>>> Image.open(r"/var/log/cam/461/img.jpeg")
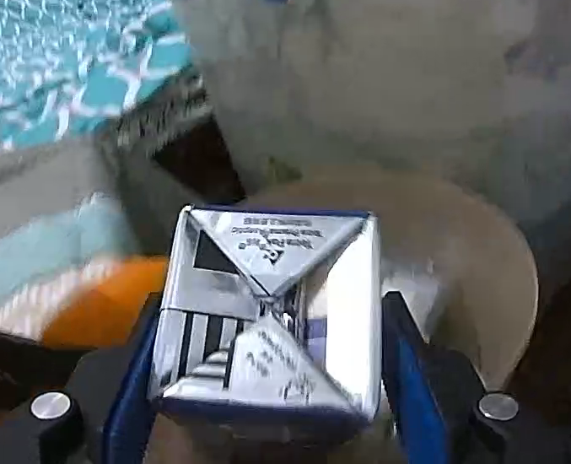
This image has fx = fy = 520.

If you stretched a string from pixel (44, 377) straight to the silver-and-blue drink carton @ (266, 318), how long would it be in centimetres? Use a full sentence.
The silver-and-blue drink carton @ (266, 318) lies at a distance from pixel (44, 377) of about 5.7cm.
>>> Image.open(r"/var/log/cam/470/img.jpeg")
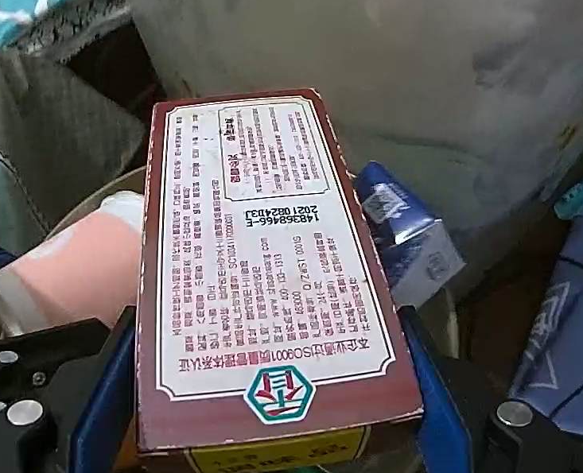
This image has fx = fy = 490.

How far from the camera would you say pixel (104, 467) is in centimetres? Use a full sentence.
Pixel (104, 467) appears at a camera distance of 7.9cm.
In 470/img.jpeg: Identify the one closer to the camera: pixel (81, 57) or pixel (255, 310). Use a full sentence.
Of pixel (81, 57) and pixel (255, 310), nearest the camera position is pixel (255, 310).
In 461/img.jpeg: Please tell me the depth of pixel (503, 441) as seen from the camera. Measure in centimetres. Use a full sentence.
In camera coordinates, pixel (503, 441) has a depth of 7.1cm.
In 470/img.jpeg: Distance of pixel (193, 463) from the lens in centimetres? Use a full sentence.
The scene depth at pixel (193, 463) is 9.0cm.
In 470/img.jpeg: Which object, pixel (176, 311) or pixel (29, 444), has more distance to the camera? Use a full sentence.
Out of pixel (176, 311) and pixel (29, 444), the one further from the camera is pixel (176, 311).
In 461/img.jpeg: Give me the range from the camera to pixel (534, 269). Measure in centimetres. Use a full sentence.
The distance between the lens and pixel (534, 269) is 24.3cm.
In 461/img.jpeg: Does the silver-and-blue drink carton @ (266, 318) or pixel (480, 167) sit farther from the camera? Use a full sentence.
Comparing the silver-and-blue drink carton @ (266, 318) with pixel (480, 167), the object at greater depth is pixel (480, 167).
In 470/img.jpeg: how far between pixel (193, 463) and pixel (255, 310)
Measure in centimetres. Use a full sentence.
The segment joining pixel (193, 463) and pixel (255, 310) has a length of 3.6cm.
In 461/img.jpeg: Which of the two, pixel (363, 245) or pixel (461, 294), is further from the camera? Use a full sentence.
Between pixel (363, 245) and pixel (461, 294), the object deeper in the scene is pixel (461, 294).
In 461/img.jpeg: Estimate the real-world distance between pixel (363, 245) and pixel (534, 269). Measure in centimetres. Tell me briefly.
Straight-line distance, pixel (363, 245) to pixel (534, 269): 17.1cm.
